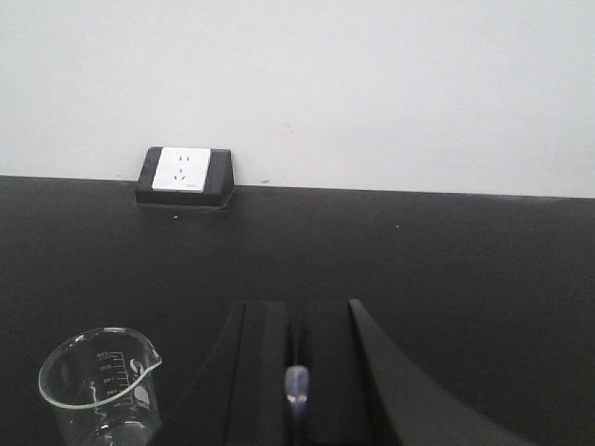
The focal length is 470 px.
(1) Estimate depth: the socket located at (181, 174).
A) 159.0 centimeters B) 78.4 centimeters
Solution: B
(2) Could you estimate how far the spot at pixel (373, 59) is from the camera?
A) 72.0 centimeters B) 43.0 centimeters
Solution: A
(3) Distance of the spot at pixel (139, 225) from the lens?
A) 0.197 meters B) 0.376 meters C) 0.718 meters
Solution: C
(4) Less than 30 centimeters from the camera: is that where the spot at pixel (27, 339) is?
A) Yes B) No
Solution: B
